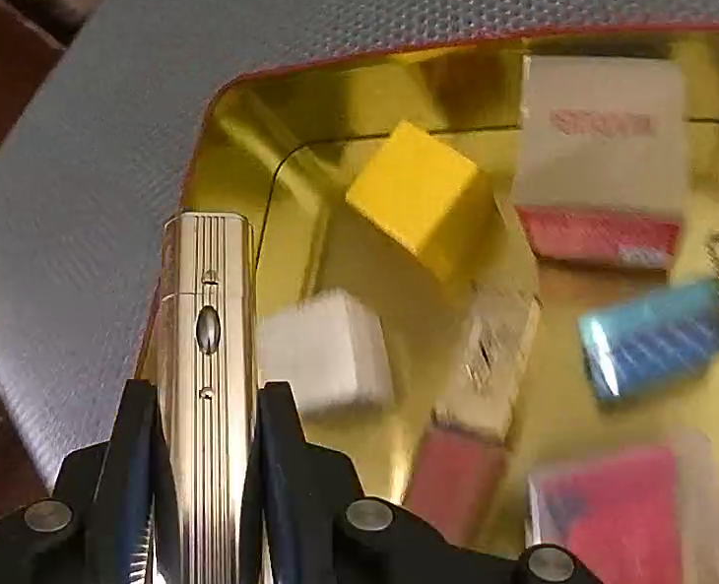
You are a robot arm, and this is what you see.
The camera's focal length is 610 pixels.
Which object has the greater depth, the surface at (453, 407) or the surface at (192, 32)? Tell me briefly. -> Farther: the surface at (192, 32)
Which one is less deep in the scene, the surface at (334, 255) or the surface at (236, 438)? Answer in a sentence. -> The surface at (236, 438) is nearer.
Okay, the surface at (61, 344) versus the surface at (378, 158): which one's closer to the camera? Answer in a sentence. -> The surface at (378, 158) is closest.
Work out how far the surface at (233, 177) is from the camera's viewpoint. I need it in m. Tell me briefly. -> Approximately 0.194 m.
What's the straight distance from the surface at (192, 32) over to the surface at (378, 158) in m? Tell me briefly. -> 0.174 m
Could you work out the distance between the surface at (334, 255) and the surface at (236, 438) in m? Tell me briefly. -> ~0.117 m
